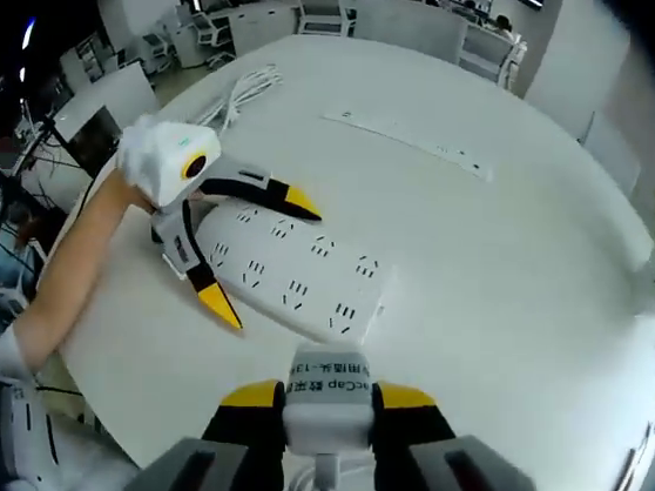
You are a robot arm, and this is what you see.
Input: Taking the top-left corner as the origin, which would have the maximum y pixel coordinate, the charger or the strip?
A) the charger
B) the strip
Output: A
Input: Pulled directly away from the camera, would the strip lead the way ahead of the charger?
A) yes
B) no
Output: A
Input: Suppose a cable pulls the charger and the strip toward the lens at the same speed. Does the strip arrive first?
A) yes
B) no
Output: B
